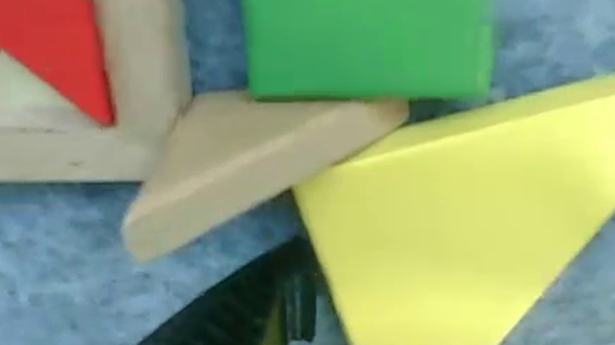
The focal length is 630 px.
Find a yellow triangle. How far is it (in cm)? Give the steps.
Position in the image: (453, 221)
Edges: (411, 127), (568, 262)
Size in pixels = sqrt((568 - 411)^2 + (262 - 127)^2) = 207 px
Actual size: about 3.4 cm
Depth = focal length * actual size / size in pixels = 630 * 3.4 / 207 = 10.3 cm
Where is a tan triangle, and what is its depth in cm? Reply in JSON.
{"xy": [237, 151], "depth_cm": 8.4}
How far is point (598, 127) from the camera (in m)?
0.093
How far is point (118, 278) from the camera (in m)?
0.119
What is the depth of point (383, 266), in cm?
10.4
